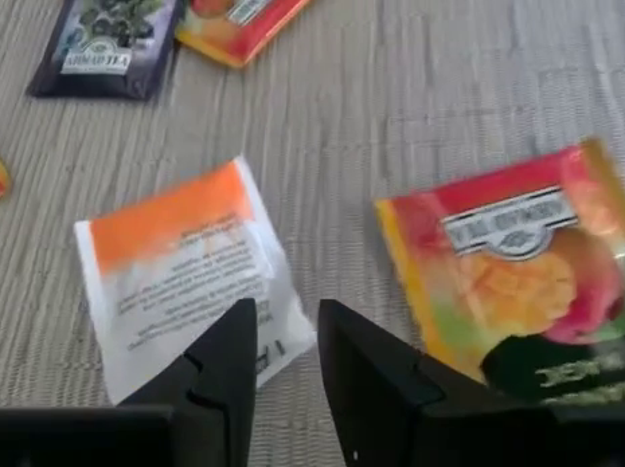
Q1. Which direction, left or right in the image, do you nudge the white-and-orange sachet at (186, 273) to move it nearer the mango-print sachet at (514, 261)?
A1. Right.

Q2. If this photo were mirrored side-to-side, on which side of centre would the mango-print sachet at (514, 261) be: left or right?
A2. Left.

